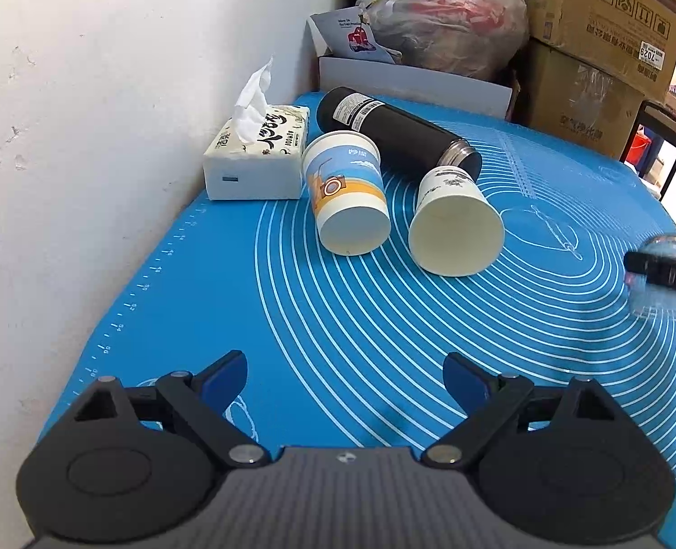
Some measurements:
(1) From the camera, how far is pixel x=414, y=406?
Solution: 175mm
(2) Estimate the distance between the camera and the black thermos flask at pixel x=396, y=130.
Solution: 306mm
(3) Need the farther of the plastic bag at pixel x=445, y=21 and the white paper cup at pixel x=455, y=219 from the camera.
Solution: the plastic bag
(4) Depth reading at the blue-and-orange paper cup at pixel x=347, y=192?
Solution: 225mm
(5) How far away does the tissue pack at pixel x=256, y=161 sit from the point where this was shot?
Solution: 273mm
(6) Camera-to-pixel x=342, y=172 range?
Solution: 236mm
